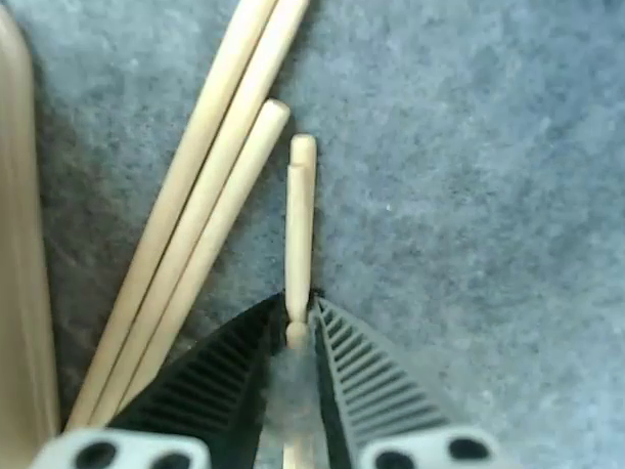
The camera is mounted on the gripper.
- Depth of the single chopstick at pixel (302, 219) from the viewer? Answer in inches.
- The depth is 4.2in.
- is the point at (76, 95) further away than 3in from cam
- Yes
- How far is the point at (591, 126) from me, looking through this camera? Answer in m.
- About 0.101m from the camera.
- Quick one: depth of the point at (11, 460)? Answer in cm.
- 11.8cm or so.
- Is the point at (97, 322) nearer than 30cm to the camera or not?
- Yes
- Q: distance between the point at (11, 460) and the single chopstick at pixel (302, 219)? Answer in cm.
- It's about 9.8cm.
